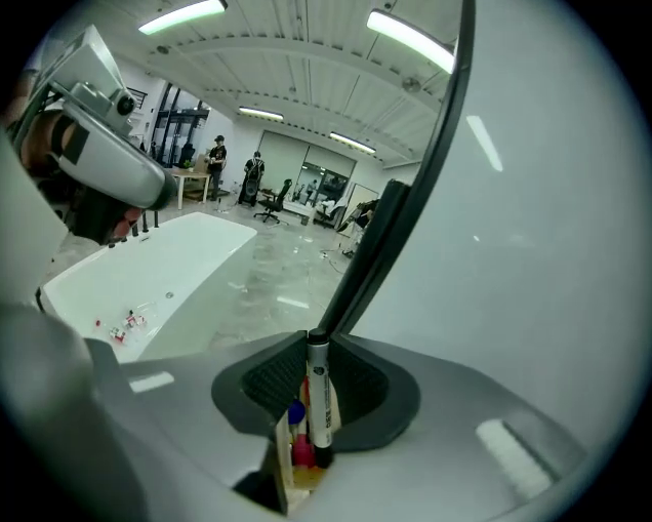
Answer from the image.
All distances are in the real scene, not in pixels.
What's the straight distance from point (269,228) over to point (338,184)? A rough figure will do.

268 centimeters

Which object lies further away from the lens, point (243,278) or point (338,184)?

point (338,184)

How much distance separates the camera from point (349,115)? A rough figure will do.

257 centimeters

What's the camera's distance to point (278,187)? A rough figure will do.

452 centimeters

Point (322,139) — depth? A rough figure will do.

399 centimeters

